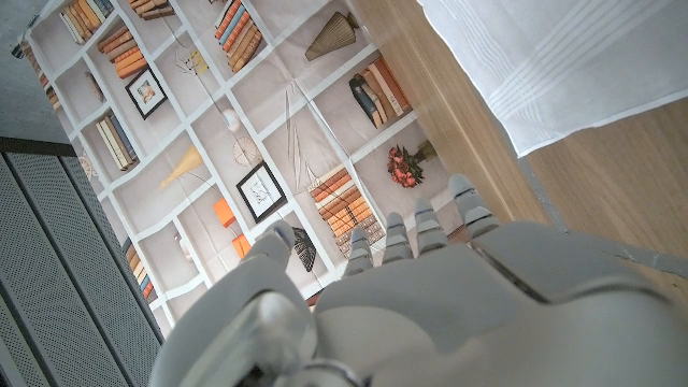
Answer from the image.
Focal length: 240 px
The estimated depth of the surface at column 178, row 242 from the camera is 25 in.
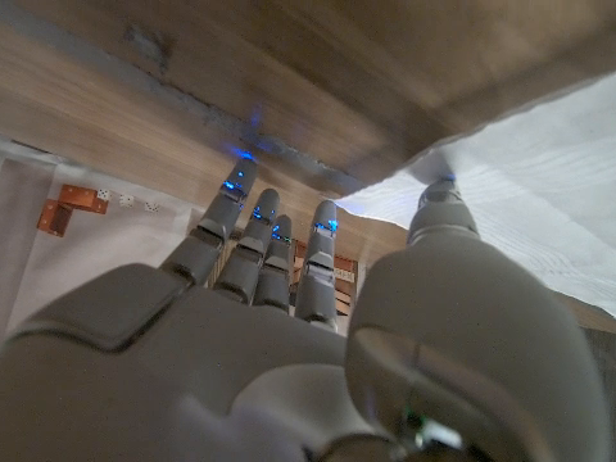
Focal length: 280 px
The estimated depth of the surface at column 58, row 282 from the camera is 12 in.
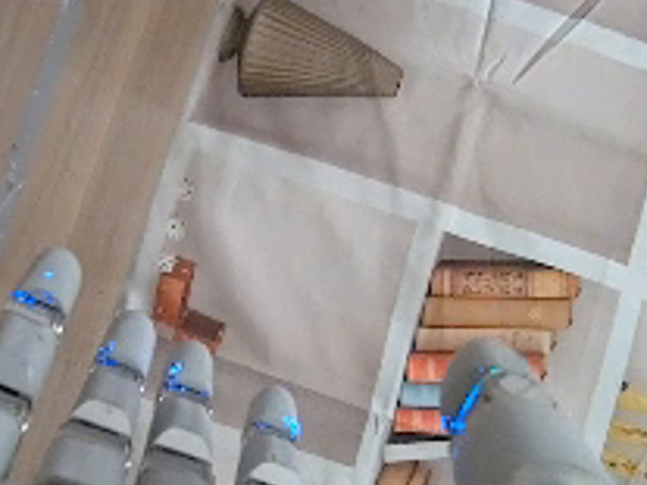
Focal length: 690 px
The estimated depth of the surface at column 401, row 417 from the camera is 20 in.
